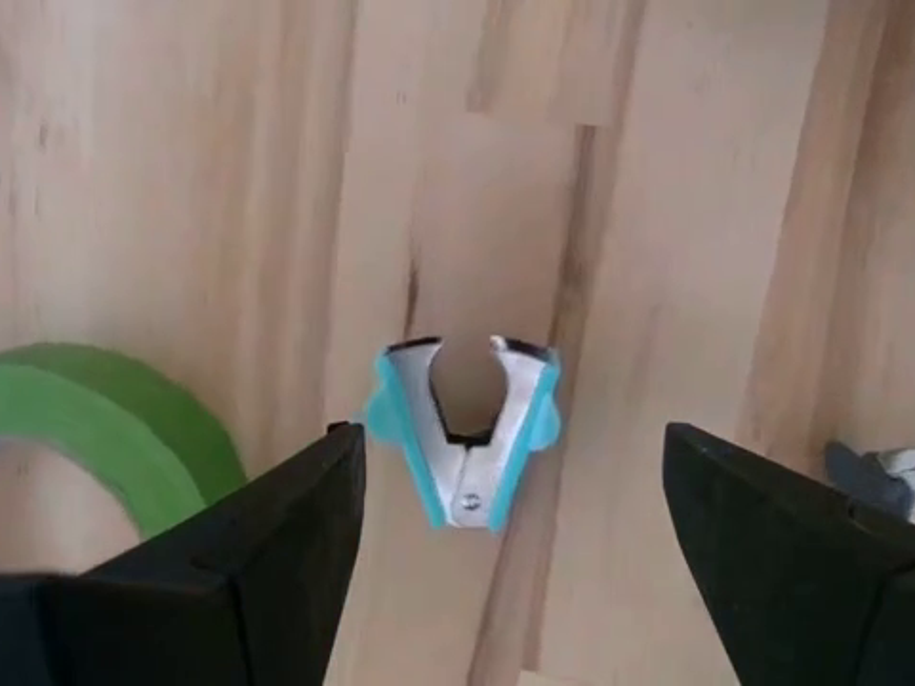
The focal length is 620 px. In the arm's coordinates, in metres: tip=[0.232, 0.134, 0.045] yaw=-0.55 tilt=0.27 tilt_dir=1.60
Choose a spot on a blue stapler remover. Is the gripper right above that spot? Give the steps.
Blue stapler remover: at (471, 488)
Where the gripper would land: (531, 411)
Gap right in the image ≈ -0.016 m
Gap up in the image ≈ -0.024 m
Image right, in the arm's axes = (cos(yaw), sin(yaw)) = (cos(-0.55), sin(-0.55)) = (0.853, -0.523)
Image up, in the arm's axes = (-sin(yaw), cos(yaw)) = (0.523, 0.853)
Move = gap right * image right + gap up * image up = -0.016 * (0.853, -0.523) + (-0.024) * (0.523, 0.853) = (-0.026, -0.012) m
Goal = tip + move = (0.232, 0.134) + (-0.026, -0.012) = (0.206, 0.122) m
Length of the move = sqrt((-0.026)^2 + (-0.012)^2) = 0.029 m
Lined up (within 0.02 m)? 0.029 >= 0.02, so no
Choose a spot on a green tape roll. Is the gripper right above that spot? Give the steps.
Green tape roll: at (21, 458)
Where the gripper would land: (531, 411)
Gap right in the image ≈ -0.157 m
Gap up in the image ≈ -0.025 m
Image right, in the arm's axes = (cos(yaw), sin(yaw)) = (cos(-0.55), sin(-0.55)) = (0.853, -0.523)
Image up, in the arm's axes = (-sin(yaw), cos(yaw)) = (0.523, 0.853)
Move = gap right * image right + gap up * image up = -0.157 * (0.853, -0.523) + (-0.025) * (0.523, 0.853) = (-0.147, 0.061) m
Goal = tip + move = (0.232, 0.134) + (-0.147, 0.061) = (0.085, 0.195) m
Length of the move = sqrt((-0.147)^2 + 0.061^2) = 0.159 m
Lined up (within 0.02 m)? 0.159 >= 0.02, so no
